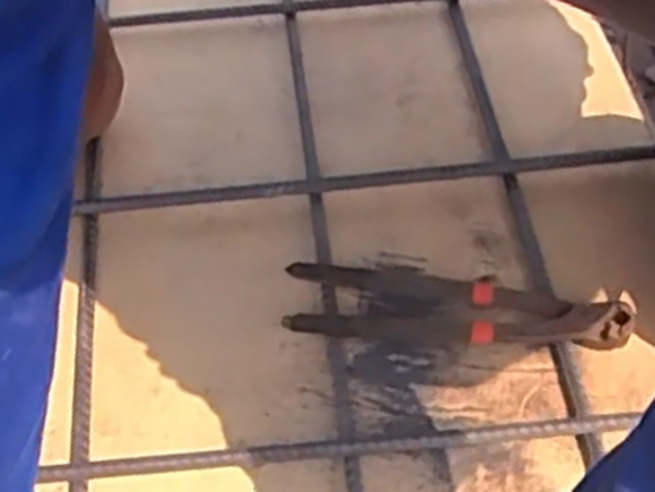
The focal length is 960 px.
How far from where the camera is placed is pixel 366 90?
76.7cm

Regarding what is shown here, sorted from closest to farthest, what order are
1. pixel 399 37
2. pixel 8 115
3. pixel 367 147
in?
pixel 8 115 < pixel 367 147 < pixel 399 37

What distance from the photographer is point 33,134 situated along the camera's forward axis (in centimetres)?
35.0

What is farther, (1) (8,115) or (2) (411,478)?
(2) (411,478)

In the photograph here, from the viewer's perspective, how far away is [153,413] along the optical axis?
0.599 m

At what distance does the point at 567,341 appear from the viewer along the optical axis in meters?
0.610

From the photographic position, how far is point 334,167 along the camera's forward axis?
2.349ft

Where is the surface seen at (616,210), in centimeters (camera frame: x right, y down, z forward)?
(20.8, -2.6, 69.4)

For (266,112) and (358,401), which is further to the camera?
(266,112)

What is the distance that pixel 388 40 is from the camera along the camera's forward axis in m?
0.809

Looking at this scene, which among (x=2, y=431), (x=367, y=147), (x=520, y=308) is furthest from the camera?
(x=367, y=147)

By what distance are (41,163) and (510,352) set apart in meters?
0.363

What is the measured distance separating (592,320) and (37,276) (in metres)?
0.374

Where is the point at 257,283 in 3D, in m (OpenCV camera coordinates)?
(-0.048, 0.025, 0.665)

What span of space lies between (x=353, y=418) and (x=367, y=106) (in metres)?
0.269

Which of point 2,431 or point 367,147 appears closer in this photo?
point 2,431

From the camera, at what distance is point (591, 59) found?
78.2cm

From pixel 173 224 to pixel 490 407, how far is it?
25.3 cm

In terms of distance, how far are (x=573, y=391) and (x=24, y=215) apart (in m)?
0.376

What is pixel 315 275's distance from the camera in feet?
2.133

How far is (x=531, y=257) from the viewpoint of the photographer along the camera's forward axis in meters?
0.668

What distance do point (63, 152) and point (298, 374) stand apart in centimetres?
29.6

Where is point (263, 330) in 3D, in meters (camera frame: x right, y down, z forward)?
(-0.043, 0.056, 0.644)
